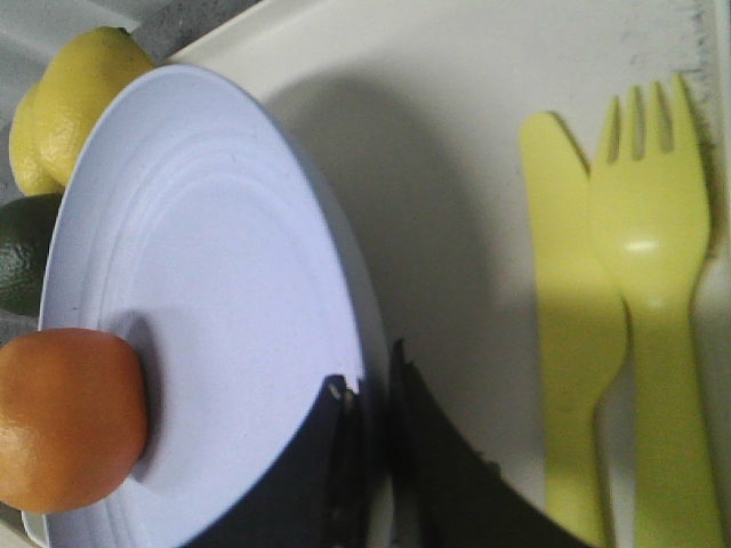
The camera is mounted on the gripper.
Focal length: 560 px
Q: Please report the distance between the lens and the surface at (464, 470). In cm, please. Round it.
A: 8 cm
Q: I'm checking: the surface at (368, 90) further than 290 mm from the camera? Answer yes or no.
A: no
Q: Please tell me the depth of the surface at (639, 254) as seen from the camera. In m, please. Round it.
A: 0.13 m
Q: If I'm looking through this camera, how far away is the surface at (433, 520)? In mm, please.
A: 67 mm
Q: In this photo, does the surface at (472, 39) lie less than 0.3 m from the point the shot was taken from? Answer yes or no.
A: yes
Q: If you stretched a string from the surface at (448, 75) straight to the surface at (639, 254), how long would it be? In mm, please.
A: 91 mm
